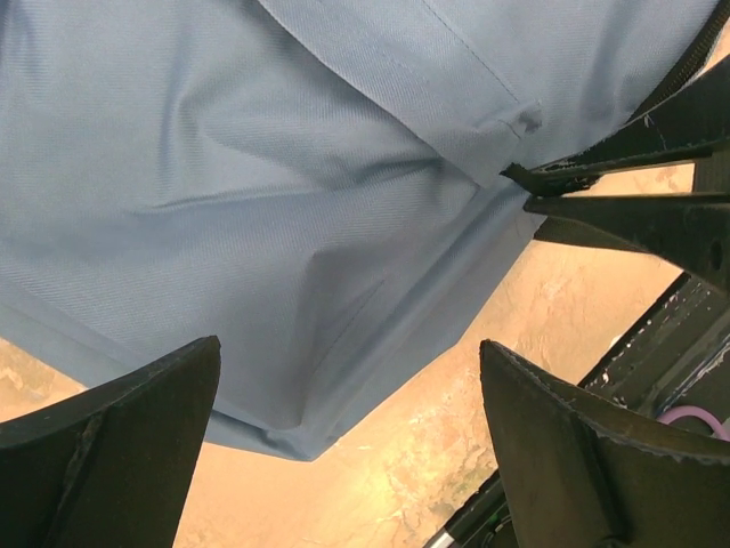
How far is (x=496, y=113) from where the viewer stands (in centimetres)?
19.1

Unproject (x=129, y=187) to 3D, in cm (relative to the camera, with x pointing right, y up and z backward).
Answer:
(-10.0, 3.7, -18.1)

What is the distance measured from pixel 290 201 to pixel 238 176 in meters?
0.023

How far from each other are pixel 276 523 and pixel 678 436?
0.313 meters

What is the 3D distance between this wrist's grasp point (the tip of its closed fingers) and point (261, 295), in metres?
0.059

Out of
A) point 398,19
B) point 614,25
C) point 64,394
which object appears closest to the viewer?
point 398,19

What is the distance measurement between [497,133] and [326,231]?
0.083 metres

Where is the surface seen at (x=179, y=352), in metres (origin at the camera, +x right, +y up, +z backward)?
(-0.055, -0.021, -0.127)

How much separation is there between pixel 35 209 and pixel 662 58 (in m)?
0.287

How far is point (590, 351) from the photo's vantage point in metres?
0.336

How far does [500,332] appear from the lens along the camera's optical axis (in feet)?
1.064

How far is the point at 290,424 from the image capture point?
21.2 cm

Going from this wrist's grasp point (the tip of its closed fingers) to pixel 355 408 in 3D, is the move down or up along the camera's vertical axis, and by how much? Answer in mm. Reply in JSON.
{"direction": "down", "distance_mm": 46}

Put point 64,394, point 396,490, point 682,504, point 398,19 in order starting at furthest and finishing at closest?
point 396,490
point 64,394
point 398,19
point 682,504

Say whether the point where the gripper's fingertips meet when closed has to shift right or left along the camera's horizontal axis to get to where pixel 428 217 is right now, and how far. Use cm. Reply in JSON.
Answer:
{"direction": "right", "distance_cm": 3.3}

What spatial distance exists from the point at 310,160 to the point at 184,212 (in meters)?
0.057

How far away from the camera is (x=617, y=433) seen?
0.076 m

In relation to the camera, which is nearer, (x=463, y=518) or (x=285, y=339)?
(x=285, y=339)

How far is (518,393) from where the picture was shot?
0.110 metres

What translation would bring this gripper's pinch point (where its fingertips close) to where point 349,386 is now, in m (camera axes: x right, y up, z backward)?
(-0.003, -0.029, -0.070)

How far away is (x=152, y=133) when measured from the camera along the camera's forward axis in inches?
7.03

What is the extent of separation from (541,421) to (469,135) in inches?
4.89

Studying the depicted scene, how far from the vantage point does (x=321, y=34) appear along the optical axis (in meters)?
0.166

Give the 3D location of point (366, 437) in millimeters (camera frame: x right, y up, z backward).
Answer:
(-4, -116, -321)

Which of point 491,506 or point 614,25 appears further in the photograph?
point 491,506

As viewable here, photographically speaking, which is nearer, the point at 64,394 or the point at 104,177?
the point at 104,177

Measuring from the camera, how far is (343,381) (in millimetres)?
218
